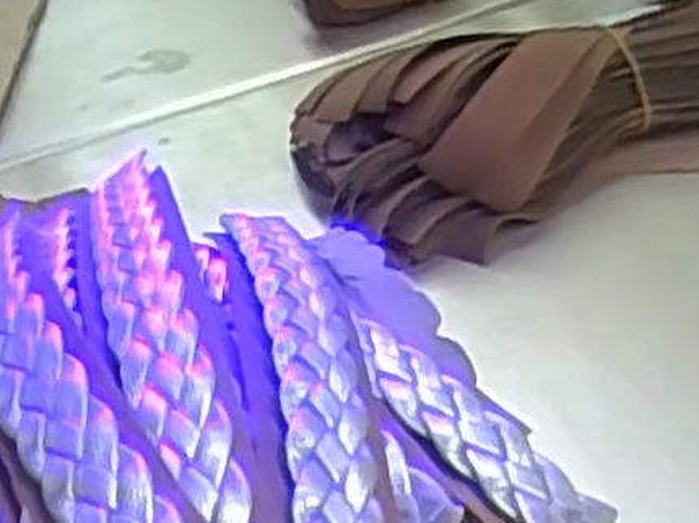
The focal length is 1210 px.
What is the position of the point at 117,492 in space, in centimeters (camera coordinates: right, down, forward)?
(-2.9, 2.9, 15.1)

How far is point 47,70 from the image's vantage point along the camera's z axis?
20.71 inches

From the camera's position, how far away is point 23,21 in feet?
1.78

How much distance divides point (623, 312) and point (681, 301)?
0.067 feet

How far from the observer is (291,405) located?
0.569ft

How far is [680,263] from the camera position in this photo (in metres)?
0.39

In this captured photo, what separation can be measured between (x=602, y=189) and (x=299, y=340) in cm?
25.6

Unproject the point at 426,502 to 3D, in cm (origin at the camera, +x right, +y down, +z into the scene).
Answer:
(1.1, 3.4, 16.9)

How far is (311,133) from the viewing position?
16.63 inches

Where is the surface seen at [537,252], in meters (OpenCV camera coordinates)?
(0.061, -0.002, 0.394)

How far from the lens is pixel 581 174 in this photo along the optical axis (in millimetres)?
415

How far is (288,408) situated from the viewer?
17.3cm

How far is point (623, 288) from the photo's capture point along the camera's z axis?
382mm

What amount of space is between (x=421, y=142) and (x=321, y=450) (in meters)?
0.24

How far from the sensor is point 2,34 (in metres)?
0.53

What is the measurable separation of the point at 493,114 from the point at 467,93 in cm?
1.2
